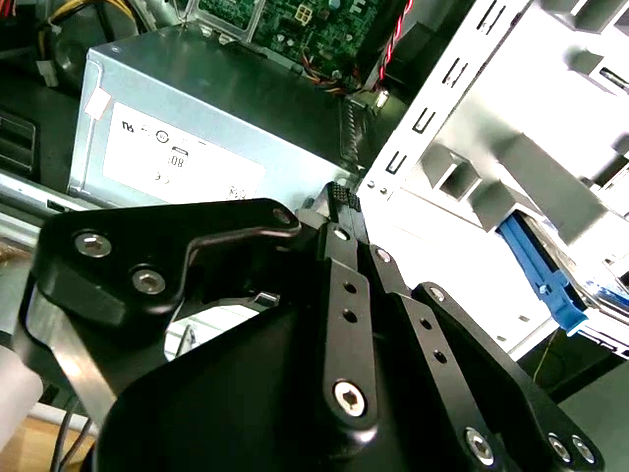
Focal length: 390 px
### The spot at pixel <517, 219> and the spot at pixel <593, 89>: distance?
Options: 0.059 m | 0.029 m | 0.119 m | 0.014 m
0.119 m

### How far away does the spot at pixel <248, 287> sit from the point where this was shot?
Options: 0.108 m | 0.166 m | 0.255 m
0.108 m

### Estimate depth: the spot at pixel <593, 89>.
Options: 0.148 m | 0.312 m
0.312 m

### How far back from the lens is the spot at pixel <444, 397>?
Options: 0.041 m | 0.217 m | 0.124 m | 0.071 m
0.071 m

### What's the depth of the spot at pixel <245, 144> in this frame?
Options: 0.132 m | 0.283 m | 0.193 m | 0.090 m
0.193 m

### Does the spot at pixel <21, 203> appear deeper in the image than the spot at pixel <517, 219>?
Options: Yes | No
No

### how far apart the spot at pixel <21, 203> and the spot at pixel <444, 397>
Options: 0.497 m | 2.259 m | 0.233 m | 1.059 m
0.233 m

